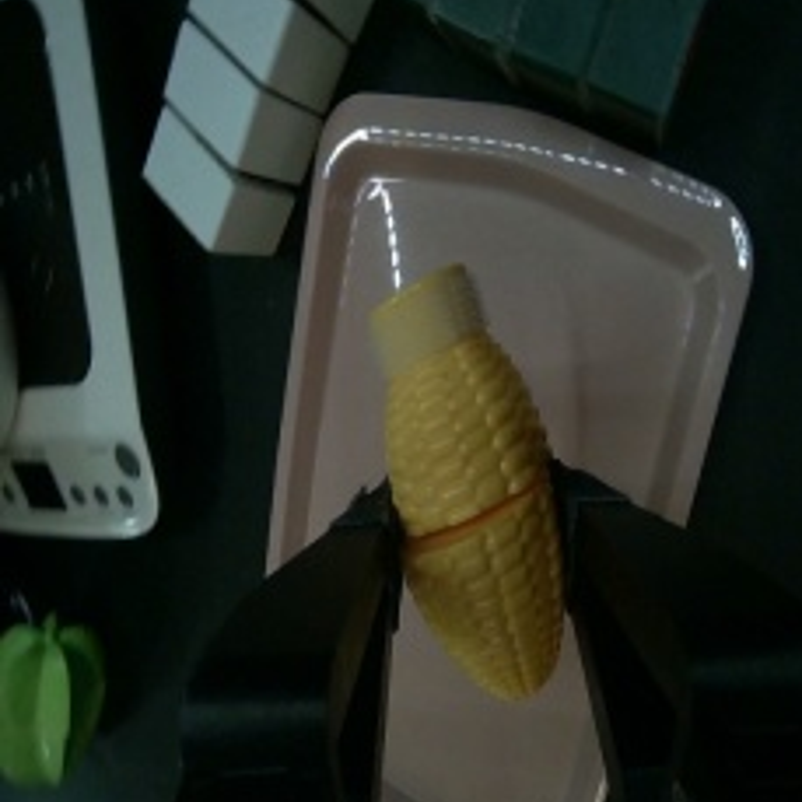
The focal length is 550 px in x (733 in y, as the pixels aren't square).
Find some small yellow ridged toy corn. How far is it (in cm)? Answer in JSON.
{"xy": [464, 436], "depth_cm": 11.3}
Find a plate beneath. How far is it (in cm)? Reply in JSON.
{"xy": [618, 281], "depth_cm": 18.0}
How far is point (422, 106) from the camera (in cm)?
18.7
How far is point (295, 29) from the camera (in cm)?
17.5
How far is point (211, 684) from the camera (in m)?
0.072
